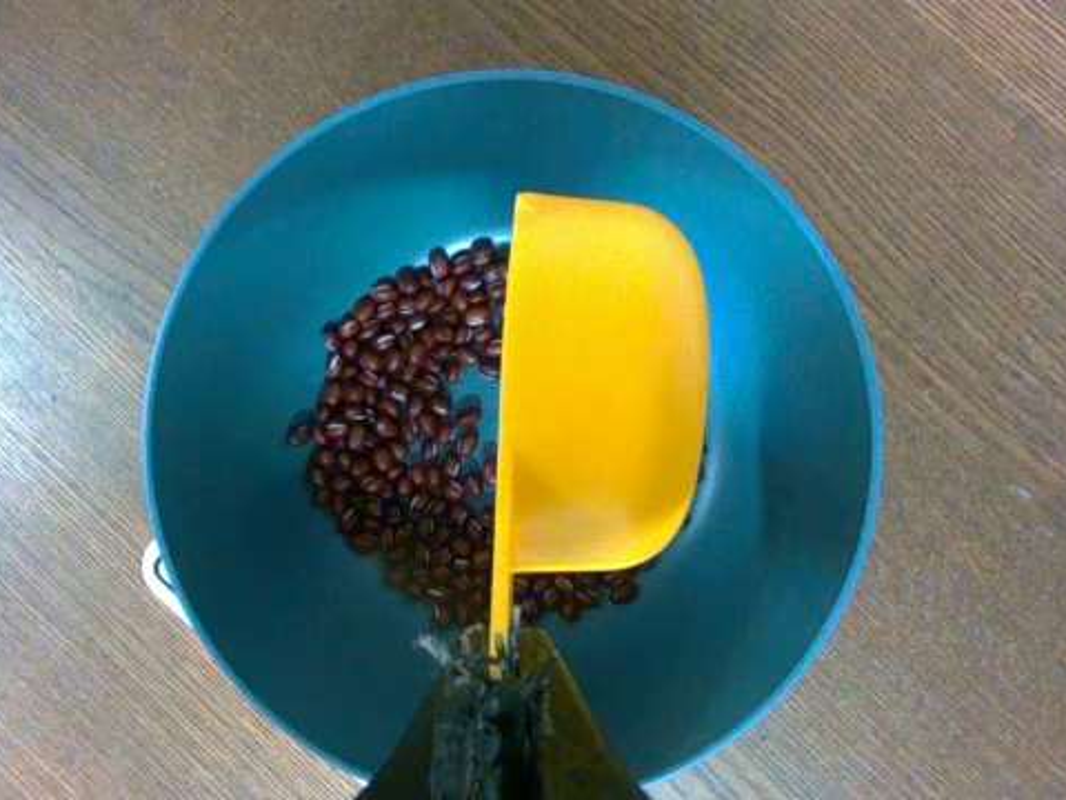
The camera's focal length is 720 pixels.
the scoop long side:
58 millimeters.
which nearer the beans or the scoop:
The scoop.
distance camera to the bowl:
188 millimeters.
